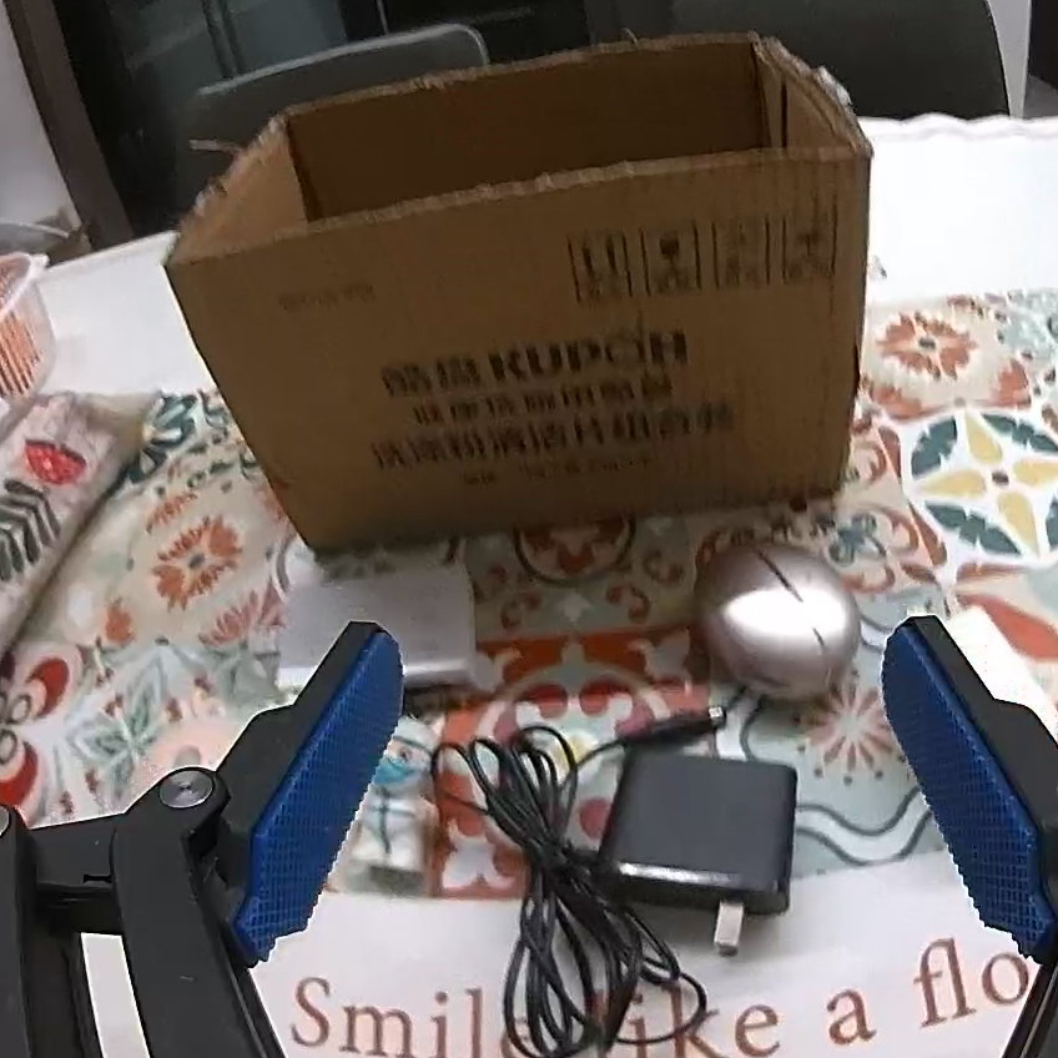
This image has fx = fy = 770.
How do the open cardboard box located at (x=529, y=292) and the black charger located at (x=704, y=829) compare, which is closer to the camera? The black charger
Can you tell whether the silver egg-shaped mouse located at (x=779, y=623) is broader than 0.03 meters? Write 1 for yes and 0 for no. 1
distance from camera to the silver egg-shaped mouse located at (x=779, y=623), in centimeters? 23.4 centimeters
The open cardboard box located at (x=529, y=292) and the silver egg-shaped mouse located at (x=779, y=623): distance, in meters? 0.128 meters
